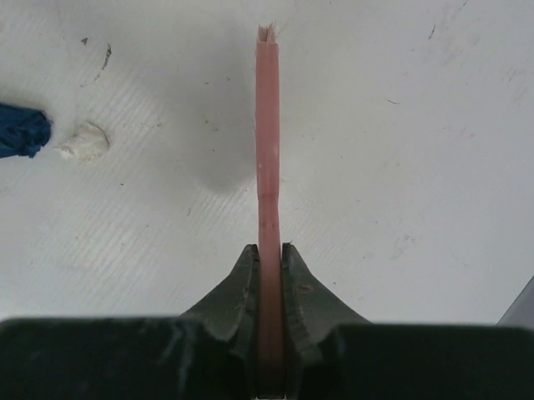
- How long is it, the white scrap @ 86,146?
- 3.0 cm
